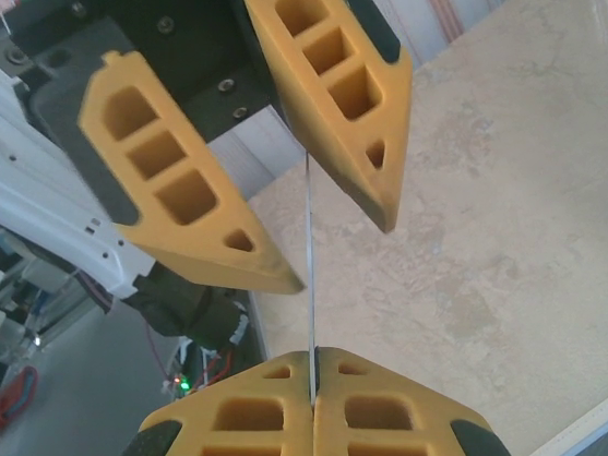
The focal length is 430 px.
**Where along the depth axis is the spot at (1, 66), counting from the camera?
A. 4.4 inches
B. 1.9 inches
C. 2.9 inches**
A

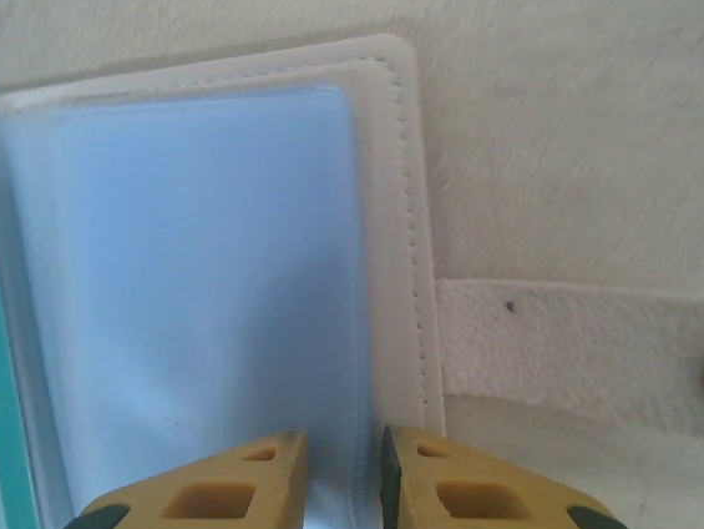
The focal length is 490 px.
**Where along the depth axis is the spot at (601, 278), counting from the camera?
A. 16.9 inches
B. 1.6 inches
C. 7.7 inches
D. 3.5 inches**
D

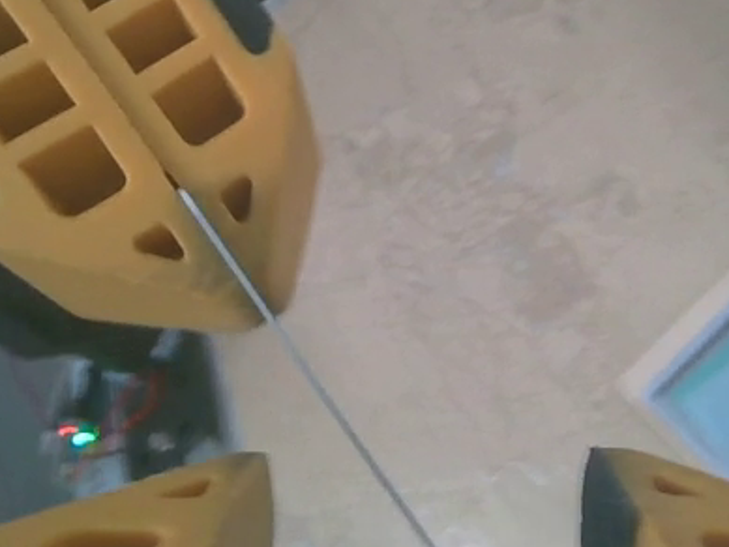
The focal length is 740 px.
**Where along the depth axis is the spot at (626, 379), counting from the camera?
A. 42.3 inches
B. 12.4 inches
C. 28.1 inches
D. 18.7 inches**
B

